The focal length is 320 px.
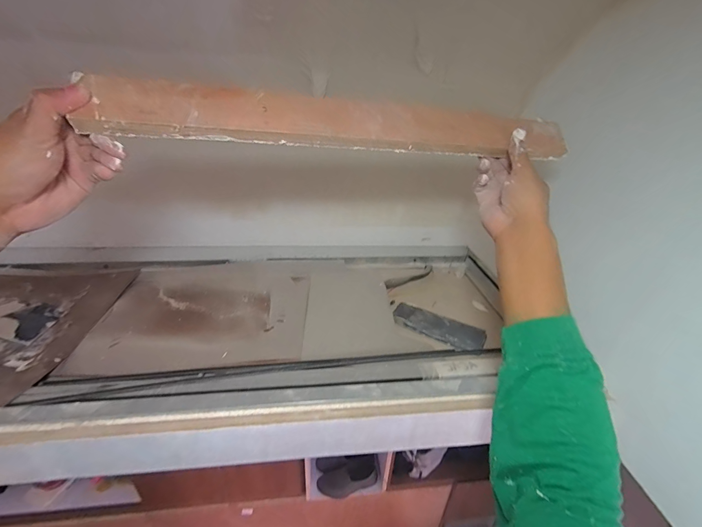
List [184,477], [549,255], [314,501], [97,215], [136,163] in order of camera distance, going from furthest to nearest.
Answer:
[314,501] → [184,477] → [97,215] → [136,163] → [549,255]

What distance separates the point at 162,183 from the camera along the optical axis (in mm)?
670

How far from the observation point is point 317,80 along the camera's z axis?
0.576 m

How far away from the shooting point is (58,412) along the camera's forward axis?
39.5 centimetres

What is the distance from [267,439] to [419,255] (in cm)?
62.4

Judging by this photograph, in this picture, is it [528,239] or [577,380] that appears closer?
[577,380]

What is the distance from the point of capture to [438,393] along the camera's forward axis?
458 mm

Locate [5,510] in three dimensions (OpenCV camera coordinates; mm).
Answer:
(-1263, 900, 1156)

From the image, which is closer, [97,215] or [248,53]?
[248,53]

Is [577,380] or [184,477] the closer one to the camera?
[577,380]

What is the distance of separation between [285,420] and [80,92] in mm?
405

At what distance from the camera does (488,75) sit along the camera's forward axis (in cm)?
58.3

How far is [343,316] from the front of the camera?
64.7 centimetres

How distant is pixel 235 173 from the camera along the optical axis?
0.710 metres

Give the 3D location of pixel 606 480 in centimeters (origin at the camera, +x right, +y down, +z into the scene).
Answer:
(20.8, 17.6, 25.7)

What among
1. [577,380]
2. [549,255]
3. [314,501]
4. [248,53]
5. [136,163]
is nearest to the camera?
[577,380]

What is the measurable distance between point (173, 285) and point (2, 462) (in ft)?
1.304

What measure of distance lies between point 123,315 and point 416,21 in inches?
29.50

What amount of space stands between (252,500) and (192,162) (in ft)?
4.647

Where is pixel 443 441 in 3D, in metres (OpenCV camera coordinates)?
(0.133, 0.256, 0.457)

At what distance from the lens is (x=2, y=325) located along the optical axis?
0.567 m

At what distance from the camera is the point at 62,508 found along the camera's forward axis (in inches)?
47.63

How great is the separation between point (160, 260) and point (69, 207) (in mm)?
543
